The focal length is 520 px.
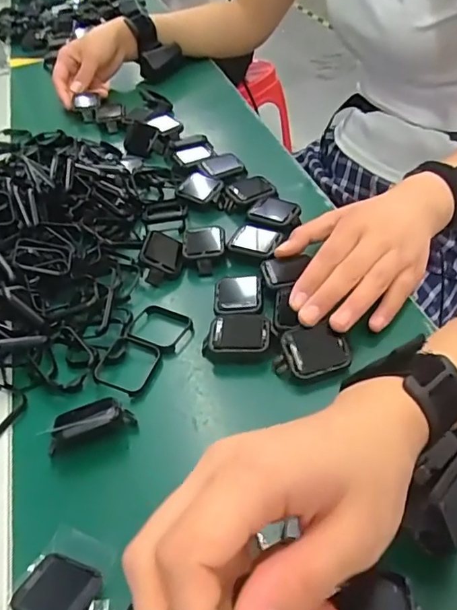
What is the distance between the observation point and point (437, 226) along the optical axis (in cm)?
43.4

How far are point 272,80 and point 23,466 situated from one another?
1.553 metres

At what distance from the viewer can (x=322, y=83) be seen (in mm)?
2679

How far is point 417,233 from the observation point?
1.336 ft

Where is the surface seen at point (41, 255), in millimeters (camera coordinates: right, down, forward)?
(-149, -39, 423)

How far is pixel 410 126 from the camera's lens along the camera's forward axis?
0.718 metres

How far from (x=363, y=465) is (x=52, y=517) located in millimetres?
193

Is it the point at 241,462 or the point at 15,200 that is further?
the point at 15,200

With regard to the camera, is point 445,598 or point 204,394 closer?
point 445,598

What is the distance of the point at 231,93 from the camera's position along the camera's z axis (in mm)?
742

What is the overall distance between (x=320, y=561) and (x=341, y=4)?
70.4 centimetres

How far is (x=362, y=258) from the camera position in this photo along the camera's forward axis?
374 millimetres

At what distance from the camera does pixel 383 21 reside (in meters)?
0.634

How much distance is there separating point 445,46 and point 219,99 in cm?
28.7

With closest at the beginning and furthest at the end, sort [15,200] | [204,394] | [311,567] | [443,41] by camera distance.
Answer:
[311,567], [204,394], [15,200], [443,41]

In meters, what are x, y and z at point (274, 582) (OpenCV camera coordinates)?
(0.014, 0.085, 0.156)

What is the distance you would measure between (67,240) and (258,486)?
1.115ft

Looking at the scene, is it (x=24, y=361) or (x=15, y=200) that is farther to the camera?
(x=15, y=200)

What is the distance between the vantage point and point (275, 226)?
0.461 meters

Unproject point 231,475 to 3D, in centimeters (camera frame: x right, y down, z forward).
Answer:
(0.1, 5.5, 16.5)

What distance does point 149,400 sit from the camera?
1.167 feet

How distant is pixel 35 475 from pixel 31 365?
81 millimetres

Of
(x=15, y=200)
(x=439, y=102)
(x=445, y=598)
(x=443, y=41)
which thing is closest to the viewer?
(x=445, y=598)
